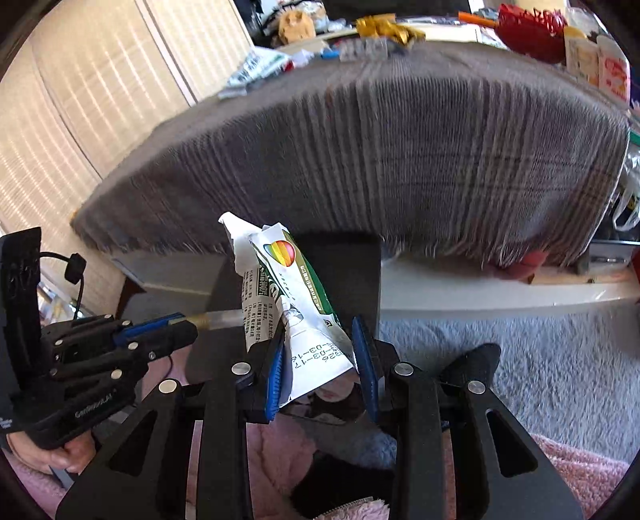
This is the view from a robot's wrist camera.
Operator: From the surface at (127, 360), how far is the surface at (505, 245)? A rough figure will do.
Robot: 305 millimetres
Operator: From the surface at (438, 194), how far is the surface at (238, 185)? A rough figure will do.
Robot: 173 millimetres
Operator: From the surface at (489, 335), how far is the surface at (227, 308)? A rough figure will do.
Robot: 408 millimetres
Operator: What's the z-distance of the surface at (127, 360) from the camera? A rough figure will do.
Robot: 97 millimetres
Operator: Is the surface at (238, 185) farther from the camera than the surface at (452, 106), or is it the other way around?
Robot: the surface at (238, 185)
